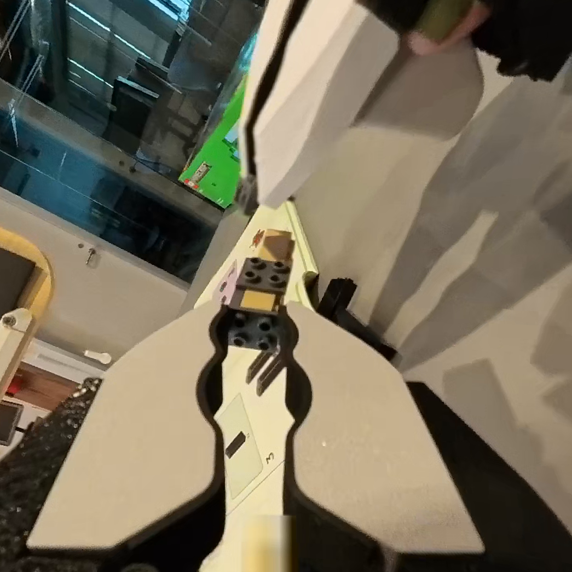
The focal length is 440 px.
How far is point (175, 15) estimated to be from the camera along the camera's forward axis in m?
4.996

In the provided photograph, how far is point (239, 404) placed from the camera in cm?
25.8

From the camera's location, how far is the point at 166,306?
3.861 metres

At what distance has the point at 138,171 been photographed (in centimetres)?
388.3

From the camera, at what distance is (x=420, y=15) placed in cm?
11.3

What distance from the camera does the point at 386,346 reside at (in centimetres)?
18.7

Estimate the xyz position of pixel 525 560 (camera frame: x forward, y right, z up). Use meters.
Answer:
(0.061, 0.033, -0.039)

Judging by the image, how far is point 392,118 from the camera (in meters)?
0.134

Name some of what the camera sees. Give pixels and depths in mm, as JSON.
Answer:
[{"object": "small assembly", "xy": [262, 283], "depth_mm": 143}, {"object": "green box", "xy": [219, 152], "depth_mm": 501}]

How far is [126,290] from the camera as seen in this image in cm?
371.8
